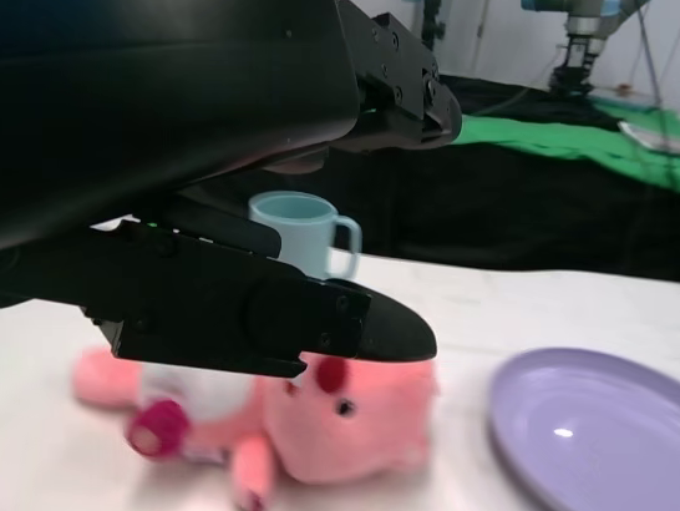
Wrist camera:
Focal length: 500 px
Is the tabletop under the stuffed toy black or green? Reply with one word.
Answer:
White
Need depth of the doll @ column 325, row 419 from the camera.
Answer:
27.2 cm
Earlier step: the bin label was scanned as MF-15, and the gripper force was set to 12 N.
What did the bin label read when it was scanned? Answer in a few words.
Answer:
MF-15
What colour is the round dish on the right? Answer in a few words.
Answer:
Light purple
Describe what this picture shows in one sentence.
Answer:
A black gripper reaches over a white table holding a pink stuffed toy, a light blue mug and a purple plate, with another robot arm in the background.
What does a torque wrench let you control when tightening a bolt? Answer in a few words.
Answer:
The tightening torque applied
